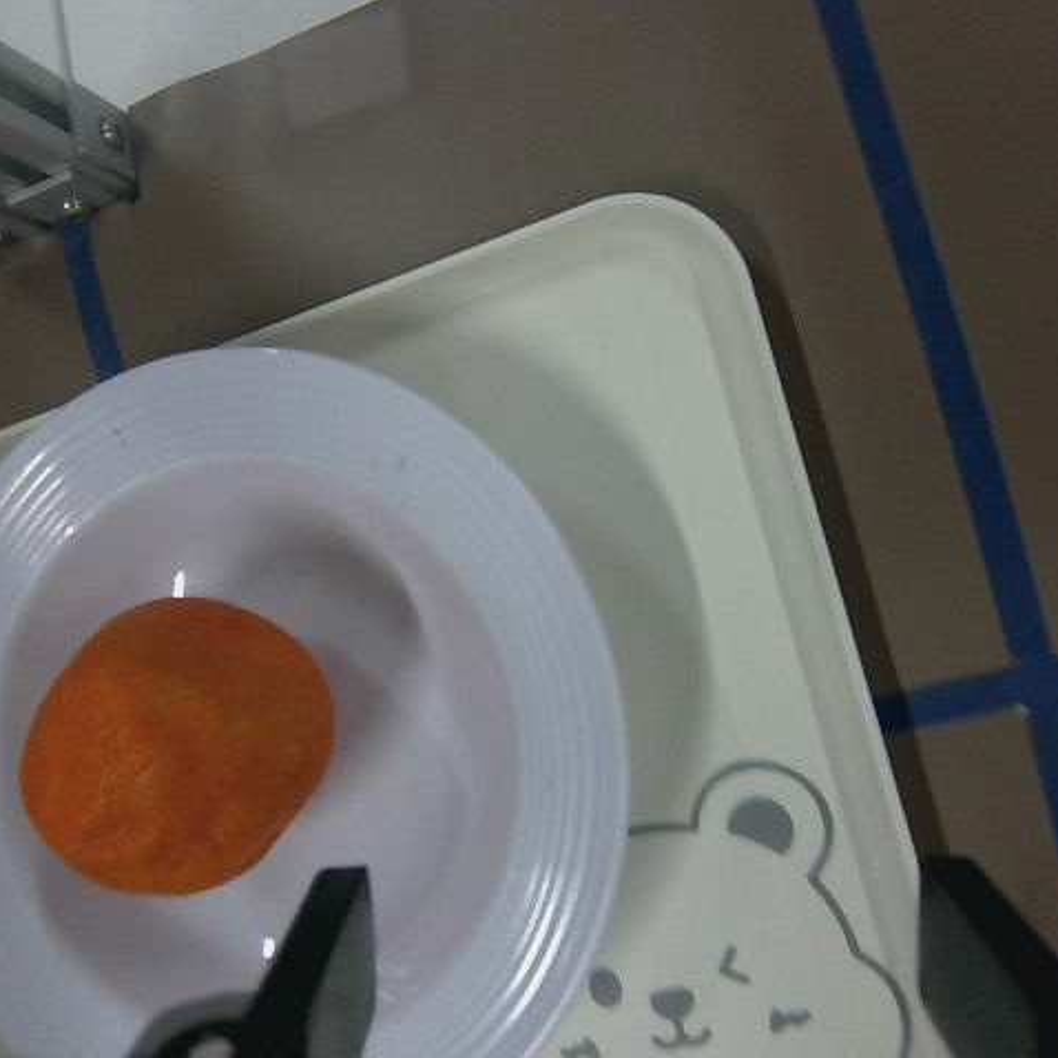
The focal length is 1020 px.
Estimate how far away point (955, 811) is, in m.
0.264
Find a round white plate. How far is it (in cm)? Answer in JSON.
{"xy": [282, 483], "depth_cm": 27.8}
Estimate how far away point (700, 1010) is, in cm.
27.3
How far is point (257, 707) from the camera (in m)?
0.247
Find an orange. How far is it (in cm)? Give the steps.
Location: (178, 747)
Edge pixels: (69, 666), (285, 828)
Apparent size = √((285 - 69)² + (828 - 666)²) = 270 px
True size ≈ 6.5 cm
Distance = focal length × true size / apparent size = 1020 × 6.5 / 270 = 24.6 cm
